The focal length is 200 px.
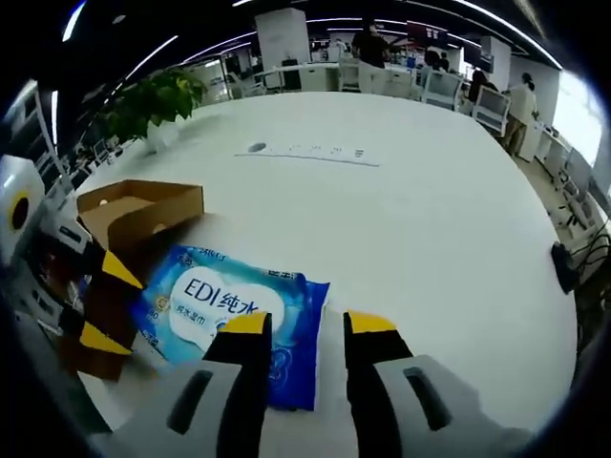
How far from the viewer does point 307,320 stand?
0.129 meters

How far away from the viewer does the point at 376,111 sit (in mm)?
519

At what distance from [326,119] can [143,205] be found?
0.472m

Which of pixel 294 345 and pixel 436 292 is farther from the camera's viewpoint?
pixel 436 292

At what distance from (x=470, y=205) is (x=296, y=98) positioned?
0.720 metres

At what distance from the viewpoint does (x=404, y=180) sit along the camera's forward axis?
28.2 cm

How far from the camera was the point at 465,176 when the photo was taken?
28.5cm

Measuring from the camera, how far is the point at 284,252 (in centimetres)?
22.0

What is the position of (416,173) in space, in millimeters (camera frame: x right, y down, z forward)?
(185, -88, 295)

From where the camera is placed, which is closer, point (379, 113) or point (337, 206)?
point (337, 206)

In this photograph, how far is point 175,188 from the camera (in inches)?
10.46

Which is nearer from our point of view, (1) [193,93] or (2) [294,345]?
(2) [294,345]

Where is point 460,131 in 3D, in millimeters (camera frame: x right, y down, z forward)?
(471, -289, 431)

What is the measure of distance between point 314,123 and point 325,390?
0.522 meters

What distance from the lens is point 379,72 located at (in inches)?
71.27

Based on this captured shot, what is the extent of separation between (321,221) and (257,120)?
466 mm

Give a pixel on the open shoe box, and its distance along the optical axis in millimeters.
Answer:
[134,212], 147 millimeters

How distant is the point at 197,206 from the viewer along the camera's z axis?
247 mm
